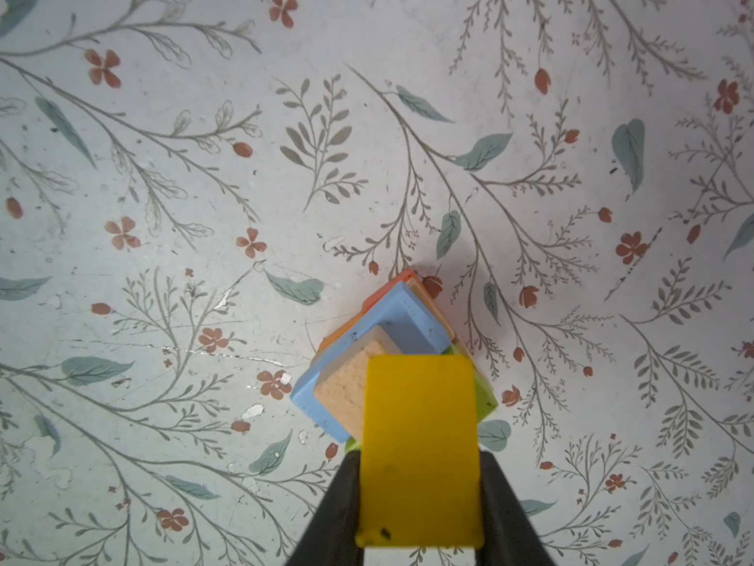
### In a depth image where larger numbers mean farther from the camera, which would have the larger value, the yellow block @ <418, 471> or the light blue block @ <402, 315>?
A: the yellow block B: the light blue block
B: the light blue block

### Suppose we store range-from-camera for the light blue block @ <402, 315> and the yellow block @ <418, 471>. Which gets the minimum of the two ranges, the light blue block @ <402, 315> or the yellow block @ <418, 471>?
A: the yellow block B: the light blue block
A: the yellow block

